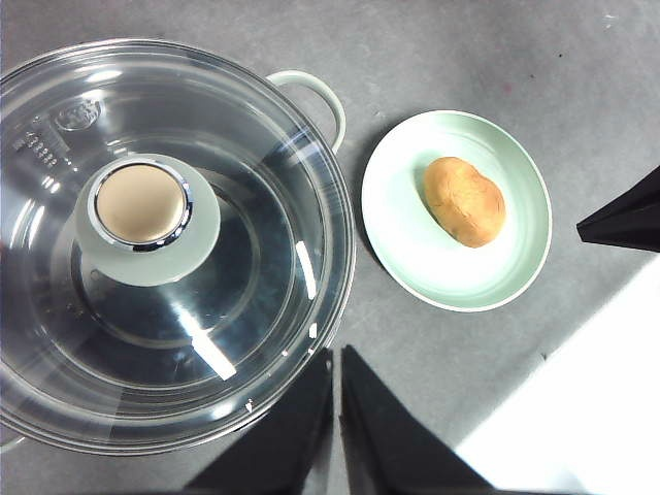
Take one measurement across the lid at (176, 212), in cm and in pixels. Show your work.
Real size ≈ 23.8 cm
Opposite edges: (176, 44), (176, 447)
Apparent size = 447 − 44 = 403 px
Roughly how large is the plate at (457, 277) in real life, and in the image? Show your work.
Real size ≈ 20.2 cm
Opposite edges: (456, 111), (456, 309)
Apparent size = 309 − 111 = 198 px
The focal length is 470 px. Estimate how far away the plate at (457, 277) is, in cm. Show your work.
Distance from the camera = focal length × real size ÷ apparent size = 470 × 20.2 ÷ 198 = 47.9 cm
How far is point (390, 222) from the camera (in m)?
0.466
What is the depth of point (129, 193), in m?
0.221
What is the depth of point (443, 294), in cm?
45.8
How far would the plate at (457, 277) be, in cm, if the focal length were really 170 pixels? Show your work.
Distance from the camera = focal length × real size ÷ apparent size = 170 × 20.2 ÷ 198 = 17.3 cm
